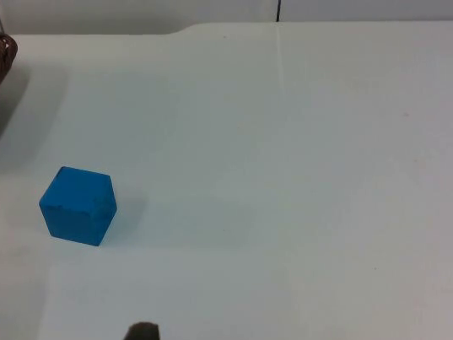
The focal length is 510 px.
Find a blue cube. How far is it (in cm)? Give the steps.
Position in the image: (78, 207)
Edge pixels: (41, 198), (114, 213)
Size in pixels = sqrt((114 - 41)^2 + (213 - 198)^2) = 75 px
Real size ≈ 7.1 cm
Depth = focal length * real size / size in pixels = 510 * 7.1 / 75 = 48.3 cm
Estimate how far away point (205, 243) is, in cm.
47.7
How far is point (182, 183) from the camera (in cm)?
52.8
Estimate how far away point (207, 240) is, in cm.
48.0
